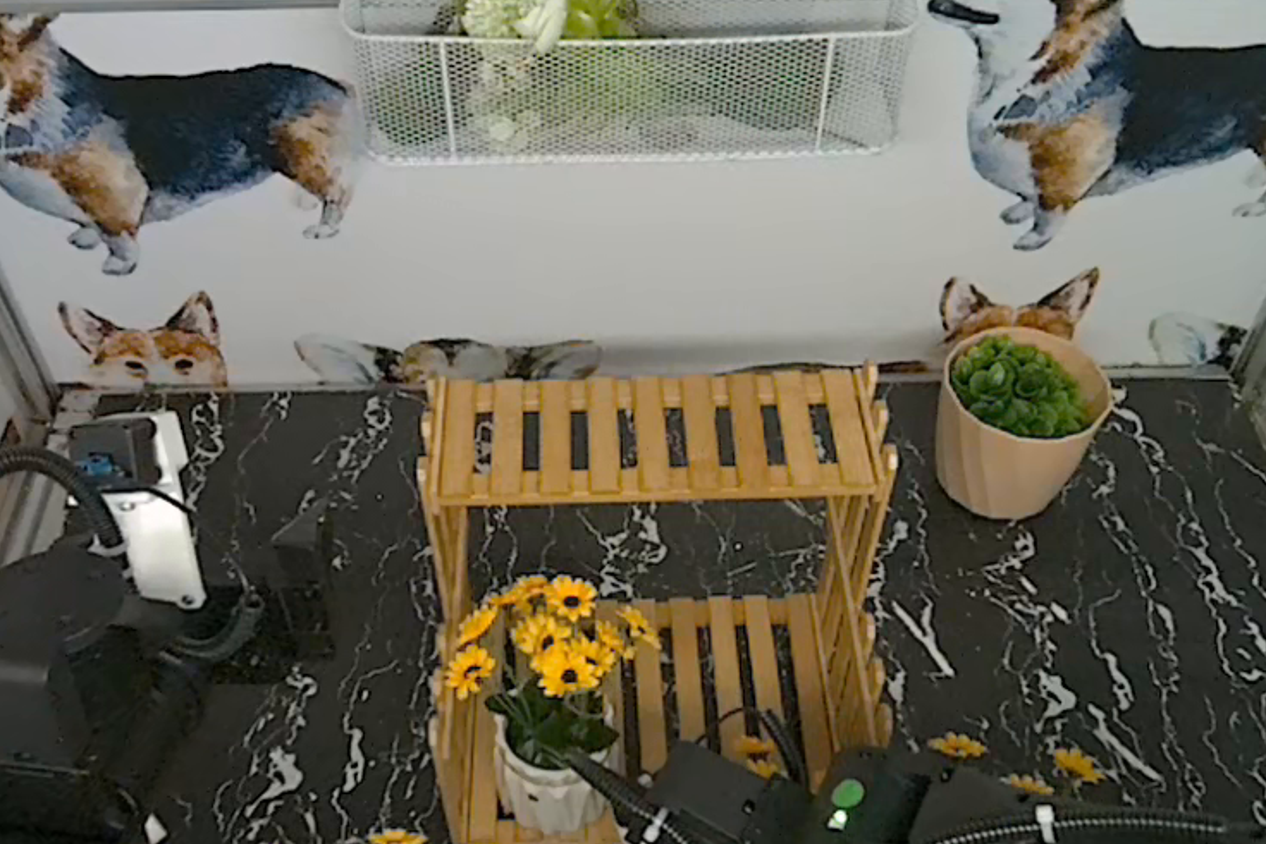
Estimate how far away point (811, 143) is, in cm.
93.1
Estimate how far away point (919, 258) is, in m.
1.179
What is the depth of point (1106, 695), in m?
1.018
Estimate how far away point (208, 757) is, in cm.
99.8
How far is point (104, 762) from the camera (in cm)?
52.8
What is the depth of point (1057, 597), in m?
1.083
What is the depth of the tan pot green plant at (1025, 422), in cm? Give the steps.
Opposite edges: (1025, 327), (1025, 518)
Actual span ≈ 16.6 cm
Span in pixels = 518 − 327 = 191 px
Focal length ≈ 1290 px
Depth = focal length × actual span / span in pixels = 1290 × 16.6 / 191 = 112.1 cm
